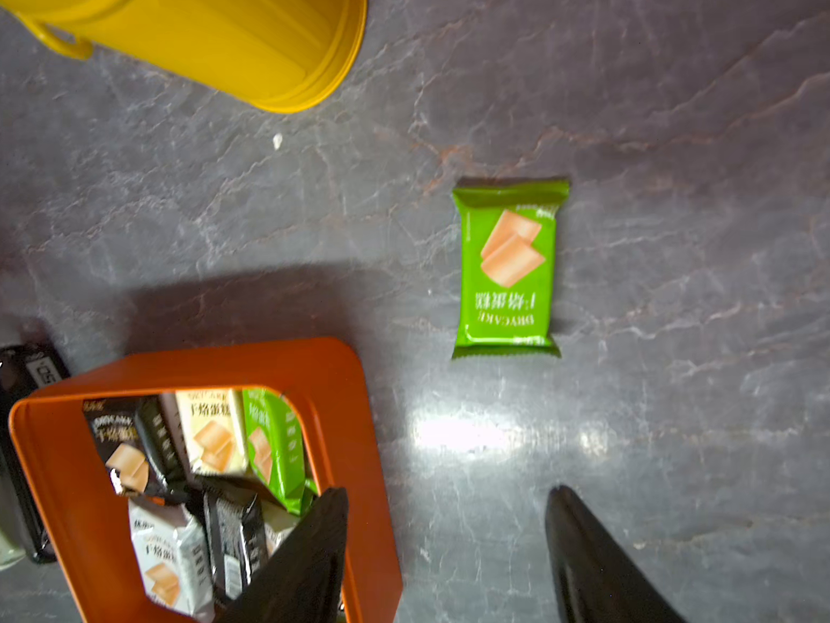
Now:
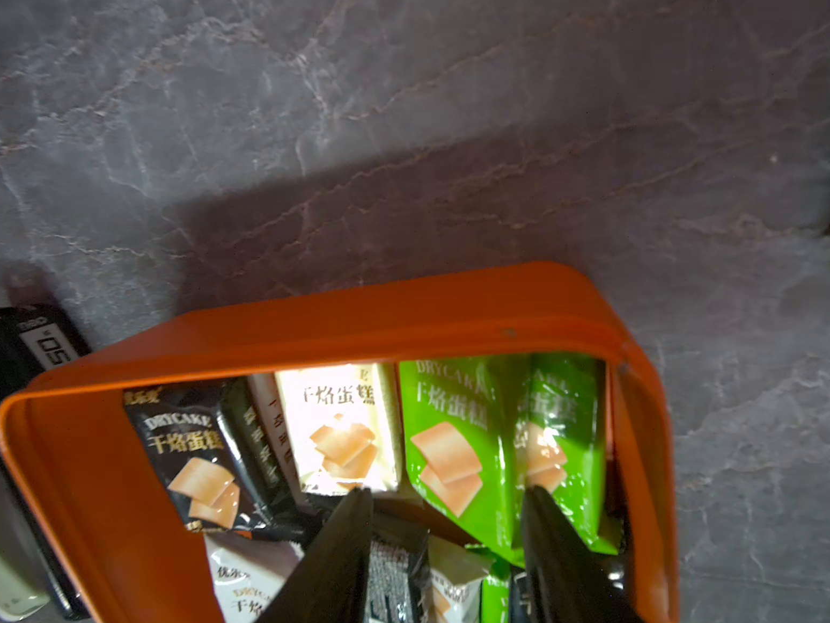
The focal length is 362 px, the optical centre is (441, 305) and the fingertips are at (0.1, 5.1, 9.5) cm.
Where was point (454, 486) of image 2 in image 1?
[264, 465]
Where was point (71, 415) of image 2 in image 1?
[51, 415]
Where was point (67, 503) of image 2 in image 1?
[44, 467]
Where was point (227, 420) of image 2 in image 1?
[141, 422]
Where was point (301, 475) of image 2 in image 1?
[190, 460]
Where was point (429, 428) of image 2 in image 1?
[254, 430]
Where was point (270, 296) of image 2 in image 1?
[180, 347]
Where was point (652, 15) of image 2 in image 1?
[363, 219]
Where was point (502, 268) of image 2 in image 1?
[301, 340]
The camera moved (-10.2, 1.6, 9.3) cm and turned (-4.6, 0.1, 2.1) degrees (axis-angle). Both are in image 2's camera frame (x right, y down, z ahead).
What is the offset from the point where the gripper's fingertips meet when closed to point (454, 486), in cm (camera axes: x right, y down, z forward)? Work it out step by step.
Same point in image 1: (264, 465)
Lens distortion: small
Without the rotation = (264, 465) rotated by (4.6, -0.1, -2.1) degrees = (274, 438)
Parallax in x = 274 − 454 = -180 px
Pixels from centre = 274 − 441 = -167 px
Depth = (focal length × move right − pixels from centre × move ahead) ÷ parallax = (362 × (-10.2) − (-167) × 9.3) ÷ (-180) = (-3692.4 − (-1553.1)) ÷ (-180) = -2139.3 ÷ (-180) = 11.9 cm
Right of the camera ≈ 0.4 cm
Down from the camera ≈ 5.6 cm
From the fingertips = (right, down, depth) − fingertips = (0.4, 5.6, 11.9) − (0.1, 5.1, 9.5) = (0.3, 0.5, 2.4) cm
Between the fingers? no
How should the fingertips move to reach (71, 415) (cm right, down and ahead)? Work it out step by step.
Same point in image 1: (51, 415)
Lens distortion: small, but non-square pixels can throw off triangulation
Estimated depth ≈ 12.1 cm
Right of the camera ≈ -12.4 cm
Down from the camera ≈ 3.5 cm
From the fingertips = (right, down, depth) − fingertips = (-12.4, 3.5, 12.1) − (0.1, 5.1, 9.5) = (-12.5, -1.6, 2.6) cm
Between the fingers? no
